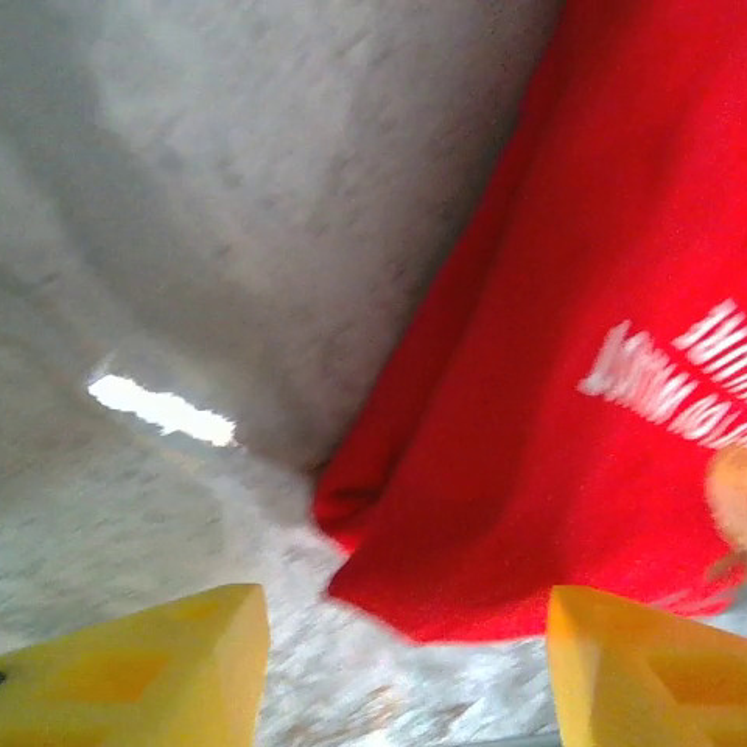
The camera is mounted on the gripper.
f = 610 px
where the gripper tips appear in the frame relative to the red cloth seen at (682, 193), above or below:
below
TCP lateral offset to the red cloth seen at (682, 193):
3.8cm to the right
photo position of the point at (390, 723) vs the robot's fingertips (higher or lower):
lower
